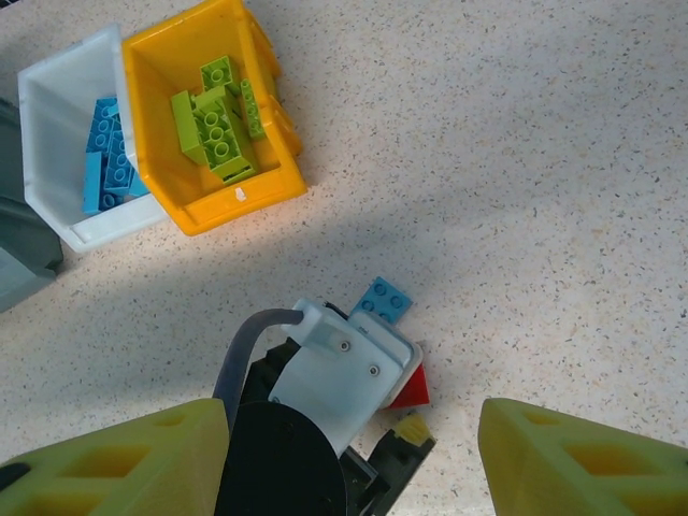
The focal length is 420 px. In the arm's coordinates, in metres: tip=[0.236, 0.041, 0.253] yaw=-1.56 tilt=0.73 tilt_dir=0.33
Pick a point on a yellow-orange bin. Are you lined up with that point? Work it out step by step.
Yellow-orange bin: pixel (166, 56)
Where the gripper would land, going straight down: (437, 376)
Error right in the image ≈ -0.226 m
Error up in the image ≈ 0.289 m
Image right, in the arm's axes = (cos(yaw), sin(yaw)) = (cos(-1.56), sin(-1.56)) = (0.011, -1.000)
Image up, in the arm's axes = (-sin(yaw), cos(yaw)) = (1.000, 0.011)
Move = error right × image right + error up × image up = -0.226 × (0.011, -1.000) + 0.289 × (1.000, 0.011) = (0.287, 0.229) m
Goal = tip + move = (0.236, 0.041) + (0.287, 0.229) = (0.523, 0.270) m
Distance to move = √(0.287² + 0.229²) = 0.367 m
Lined up (within 0.02 m)? 0.367 ≥ 0.02, so no
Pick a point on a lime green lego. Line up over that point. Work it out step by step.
Lime green lego: pixel (220, 72)
Where the gripper would land, going straight down: (437, 376)
Error right in the image ≈ -0.188 m
Error up in the image ≈ 0.287 m
Image right, in the arm's axes = (cos(yaw), sin(yaw)) = (cos(-1.56), sin(-1.56)) = (0.011, -1.000)
Image up, in the arm's axes = (-sin(yaw), cos(yaw)) = (1.000, 0.011)
Move = error right × image right + error up × image up = -0.188 × (0.011, -1.000) + 0.287 × (1.000, 0.011) = (0.285, 0.191) m
Goal = tip + move = (0.236, 0.041) + (0.285, 0.191) = (0.521, 0.232) m
Distance to move = √(0.285² + 0.191²) = 0.343 m
Lined up to begin with (within 0.02 m)? 0.343 ≥ 0.02, so no
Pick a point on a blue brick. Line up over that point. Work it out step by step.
Blue brick: pixel (383, 300)
Where the gripper would land, going straight down: (437, 376)
Error right in the image ≈ -0.039 m
Error up in the image ≈ 0.060 m
Image right, in the arm's axes = (cos(yaw), sin(yaw)) = (cos(-1.56), sin(-1.56)) = (0.011, -1.000)
Image up, in the arm's axes = (-sin(yaw), cos(yaw)) = (1.000, 0.011)
Move = error right × image right + error up × image up = -0.039 × (0.011, -1.000) + 0.060 × (1.000, 0.011) = (0.060, 0.040) m
Goal = tip + move = (0.236, 0.041) + (0.060, 0.040) = (0.296, 0.081) m
Distance to move = √(0.060² + 0.040²) = 0.072 m
Lined up to begin with (within 0.02 m)? 0.072 ≥ 0.02, so no
